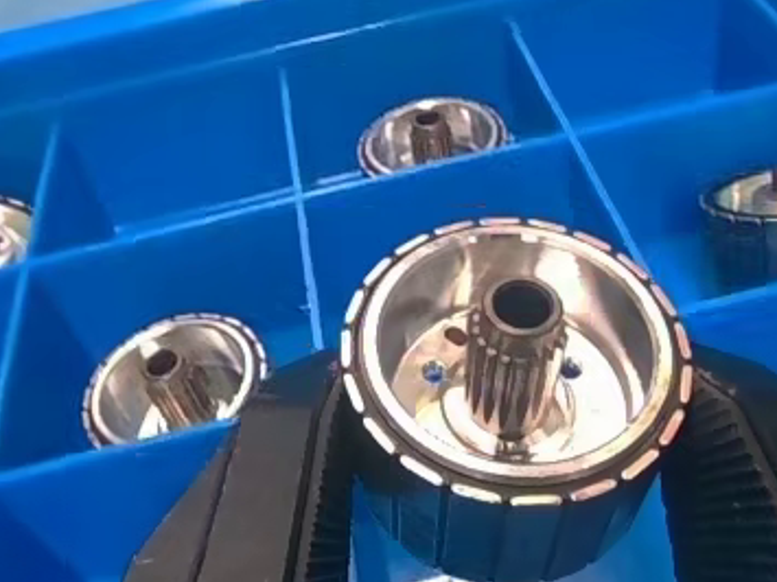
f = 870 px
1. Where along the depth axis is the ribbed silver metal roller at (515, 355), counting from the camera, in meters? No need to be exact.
0.08 meters.
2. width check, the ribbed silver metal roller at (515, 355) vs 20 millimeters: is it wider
Yes.
